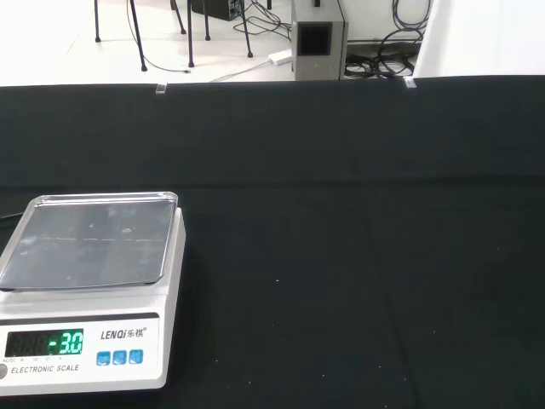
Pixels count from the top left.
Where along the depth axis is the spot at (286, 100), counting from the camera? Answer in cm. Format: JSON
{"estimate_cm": 101.2}
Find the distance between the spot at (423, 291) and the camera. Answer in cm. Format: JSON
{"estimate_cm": 64.9}
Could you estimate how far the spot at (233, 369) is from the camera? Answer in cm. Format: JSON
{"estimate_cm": 56.6}
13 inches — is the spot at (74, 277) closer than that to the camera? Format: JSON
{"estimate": false}
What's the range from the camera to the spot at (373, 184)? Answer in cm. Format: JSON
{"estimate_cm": 81.2}
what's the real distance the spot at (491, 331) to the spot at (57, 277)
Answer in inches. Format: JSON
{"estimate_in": 19.5}
